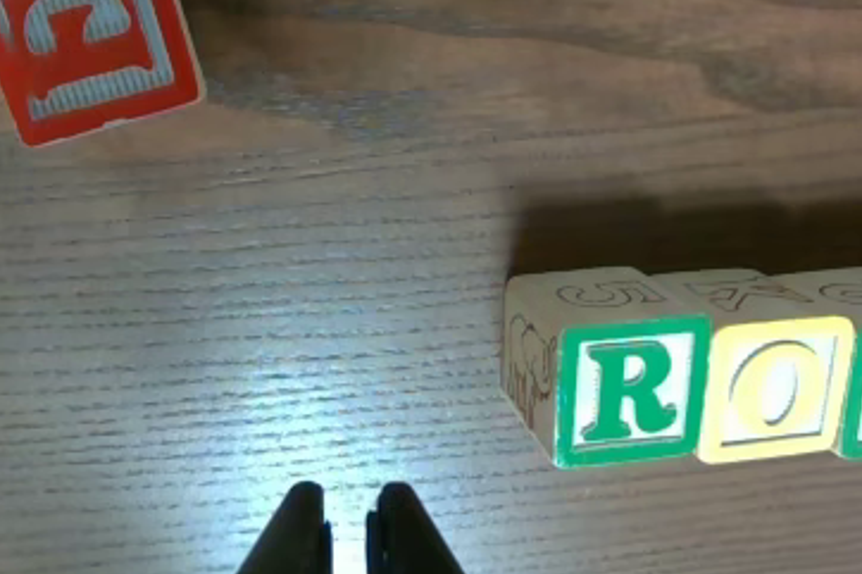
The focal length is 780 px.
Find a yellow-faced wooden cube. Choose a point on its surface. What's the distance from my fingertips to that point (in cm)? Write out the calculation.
Where the fingertips would meet: at (337, 527), depth ~ 9.5 cm
Yellow-faced wooden cube: at (779, 344), depth ~ 14.6 cm
Forward = object depth - fingertip depth = 14.6 - 9.5 = 5.1 cm
Right of the fingertips ~ 8.4 cm
Down from the fingertips ~ -1.6 cm
Total distance = sqrt(forward**2 + right**2 + down**2) = sqrt(5.1**2 + 8.4**2 + (-1.6)**2) = 10.0 cm
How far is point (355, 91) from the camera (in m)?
0.15
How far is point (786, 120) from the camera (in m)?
0.17
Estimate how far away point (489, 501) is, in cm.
18.3
